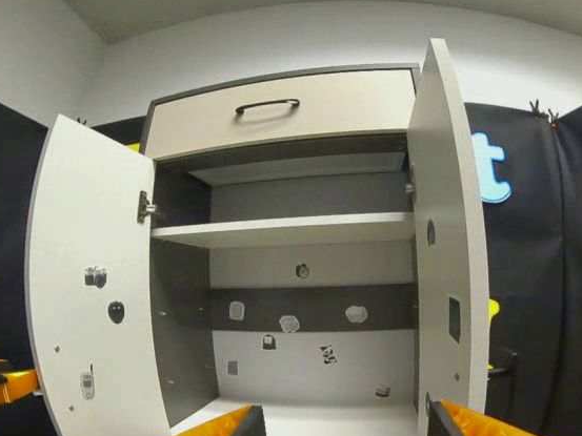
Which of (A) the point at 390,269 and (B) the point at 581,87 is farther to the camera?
(B) the point at 581,87

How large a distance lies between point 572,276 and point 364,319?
0.661 m

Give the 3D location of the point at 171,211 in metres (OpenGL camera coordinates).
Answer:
(-0.241, 0.019, -0.649)

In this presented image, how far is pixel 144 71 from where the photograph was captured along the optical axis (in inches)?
57.31

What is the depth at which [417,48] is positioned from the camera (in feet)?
4.236

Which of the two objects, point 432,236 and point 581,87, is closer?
point 432,236

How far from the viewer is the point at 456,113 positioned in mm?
241

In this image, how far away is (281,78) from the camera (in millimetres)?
578

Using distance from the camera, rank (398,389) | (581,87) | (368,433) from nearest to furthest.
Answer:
(368,433) → (398,389) → (581,87)

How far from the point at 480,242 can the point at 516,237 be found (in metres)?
0.785

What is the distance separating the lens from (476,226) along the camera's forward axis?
21.8cm

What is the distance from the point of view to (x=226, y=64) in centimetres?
139.7

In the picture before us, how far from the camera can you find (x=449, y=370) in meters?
0.247

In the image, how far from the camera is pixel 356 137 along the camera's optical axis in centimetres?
52.9

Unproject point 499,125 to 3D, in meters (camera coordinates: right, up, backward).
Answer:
(0.680, 0.381, -0.946)

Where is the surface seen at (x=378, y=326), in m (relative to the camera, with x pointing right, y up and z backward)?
(0.195, -0.278, -0.707)

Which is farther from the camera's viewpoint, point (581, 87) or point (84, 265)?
point (581, 87)

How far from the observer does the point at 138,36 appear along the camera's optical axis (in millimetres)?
1556

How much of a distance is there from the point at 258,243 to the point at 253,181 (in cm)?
19.2

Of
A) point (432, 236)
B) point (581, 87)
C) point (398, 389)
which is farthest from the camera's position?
point (581, 87)

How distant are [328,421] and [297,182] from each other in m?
0.608

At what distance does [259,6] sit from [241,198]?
58.03 inches

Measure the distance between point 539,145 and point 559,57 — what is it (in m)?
0.930
